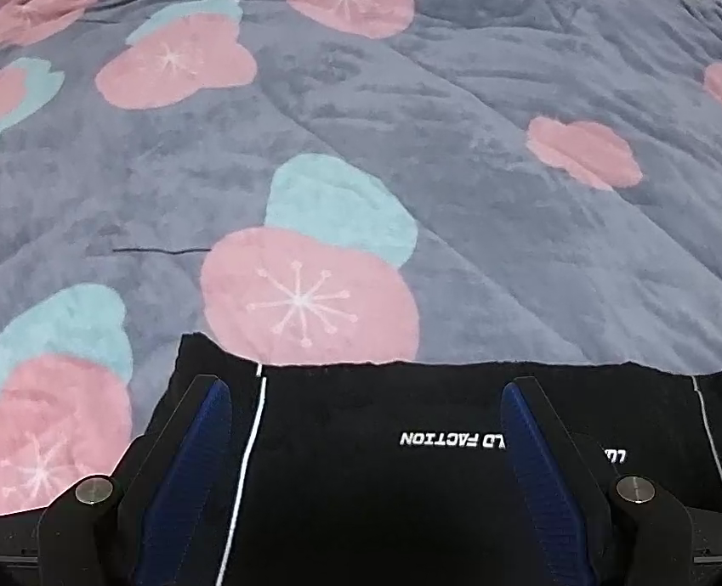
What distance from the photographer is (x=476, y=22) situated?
0.768 metres

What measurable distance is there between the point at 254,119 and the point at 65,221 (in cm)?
26.5

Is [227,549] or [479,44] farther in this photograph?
[479,44]

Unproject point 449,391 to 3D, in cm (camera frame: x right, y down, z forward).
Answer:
(6.6, 7.5, 38.7)

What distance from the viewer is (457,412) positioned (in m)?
0.366

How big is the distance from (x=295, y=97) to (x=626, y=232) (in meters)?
0.453

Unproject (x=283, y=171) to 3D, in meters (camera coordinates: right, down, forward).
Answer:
(-0.089, -0.139, 0.587)

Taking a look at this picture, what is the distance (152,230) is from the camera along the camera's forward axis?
533 mm

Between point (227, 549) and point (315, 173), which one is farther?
point (315, 173)

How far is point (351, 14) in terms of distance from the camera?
0.752 metres

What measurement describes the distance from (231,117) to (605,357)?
1.701 ft

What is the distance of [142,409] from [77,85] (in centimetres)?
50.6

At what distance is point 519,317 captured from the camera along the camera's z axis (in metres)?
0.510

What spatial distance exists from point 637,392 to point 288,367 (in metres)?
0.296

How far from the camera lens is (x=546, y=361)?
1.593 ft

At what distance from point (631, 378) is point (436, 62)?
533mm

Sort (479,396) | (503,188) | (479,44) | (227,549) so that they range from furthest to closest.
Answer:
(479,44)
(503,188)
(479,396)
(227,549)

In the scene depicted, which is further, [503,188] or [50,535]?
[503,188]

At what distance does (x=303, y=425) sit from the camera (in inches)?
14.62

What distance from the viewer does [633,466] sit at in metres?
0.363

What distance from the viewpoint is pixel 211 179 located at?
0.572 m

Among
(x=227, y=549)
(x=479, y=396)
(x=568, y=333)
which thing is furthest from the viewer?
(x=568, y=333)

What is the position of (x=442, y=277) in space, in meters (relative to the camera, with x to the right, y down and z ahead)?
(0.083, -0.016, 0.531)
